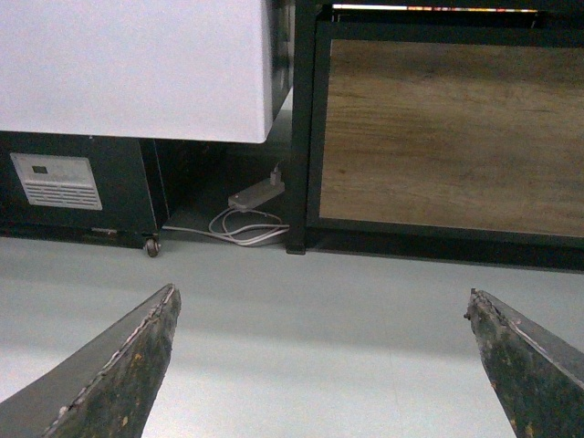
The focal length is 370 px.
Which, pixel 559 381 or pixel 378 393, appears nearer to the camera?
pixel 559 381

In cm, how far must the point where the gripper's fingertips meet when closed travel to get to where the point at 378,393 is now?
67.1

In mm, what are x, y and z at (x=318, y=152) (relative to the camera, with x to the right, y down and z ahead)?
(66, -169, 875)

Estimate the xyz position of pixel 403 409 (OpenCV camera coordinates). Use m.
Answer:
(0.203, 0.336, 0.654)

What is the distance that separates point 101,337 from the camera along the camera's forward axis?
0.07 meters

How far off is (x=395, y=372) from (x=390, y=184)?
0.43 meters

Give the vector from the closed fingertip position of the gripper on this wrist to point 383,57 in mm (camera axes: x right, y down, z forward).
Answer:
(183, -365, 652)

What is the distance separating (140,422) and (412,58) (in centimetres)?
81.9

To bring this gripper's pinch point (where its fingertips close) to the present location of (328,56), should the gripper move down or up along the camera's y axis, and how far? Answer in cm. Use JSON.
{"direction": "up", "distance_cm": 37.1}

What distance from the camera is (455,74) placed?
2.466 feet

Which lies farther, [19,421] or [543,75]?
[543,75]

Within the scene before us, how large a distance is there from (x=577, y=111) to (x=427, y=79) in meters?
0.33

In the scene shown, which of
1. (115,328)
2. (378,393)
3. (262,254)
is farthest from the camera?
(262,254)

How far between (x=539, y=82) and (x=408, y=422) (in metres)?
0.72

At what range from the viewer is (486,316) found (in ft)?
0.30

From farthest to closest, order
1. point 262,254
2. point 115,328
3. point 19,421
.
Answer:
point 262,254 > point 115,328 > point 19,421

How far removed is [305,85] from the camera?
0.79 meters

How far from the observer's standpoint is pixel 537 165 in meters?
0.84

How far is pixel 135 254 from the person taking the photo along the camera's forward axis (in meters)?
0.98

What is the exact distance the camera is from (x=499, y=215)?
91.0cm

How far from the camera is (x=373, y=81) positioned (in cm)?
78.0

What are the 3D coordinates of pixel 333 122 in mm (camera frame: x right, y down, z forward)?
(97, -231, 836)

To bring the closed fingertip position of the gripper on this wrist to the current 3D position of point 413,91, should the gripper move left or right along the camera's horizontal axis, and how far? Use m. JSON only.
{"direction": "right", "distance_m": 0.255}

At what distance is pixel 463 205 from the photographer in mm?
908

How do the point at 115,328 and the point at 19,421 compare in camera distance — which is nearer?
the point at 19,421

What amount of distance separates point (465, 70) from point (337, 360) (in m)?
0.65

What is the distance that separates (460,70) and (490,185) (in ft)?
0.95
